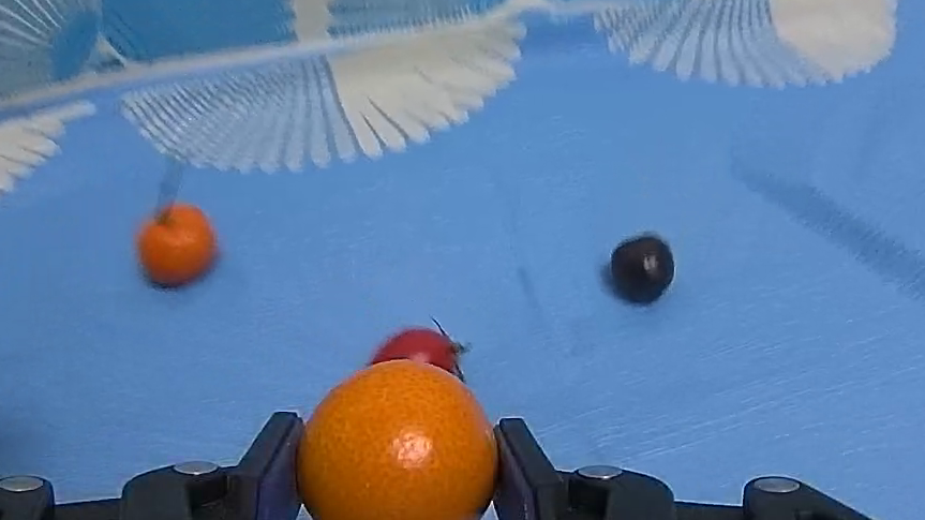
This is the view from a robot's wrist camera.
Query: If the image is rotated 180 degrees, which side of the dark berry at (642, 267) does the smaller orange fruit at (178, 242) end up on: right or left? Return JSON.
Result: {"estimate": "right"}
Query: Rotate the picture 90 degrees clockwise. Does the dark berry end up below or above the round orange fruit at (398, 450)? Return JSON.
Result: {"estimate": "below"}
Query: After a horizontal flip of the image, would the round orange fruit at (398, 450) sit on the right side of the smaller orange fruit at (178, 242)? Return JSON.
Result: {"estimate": "no"}
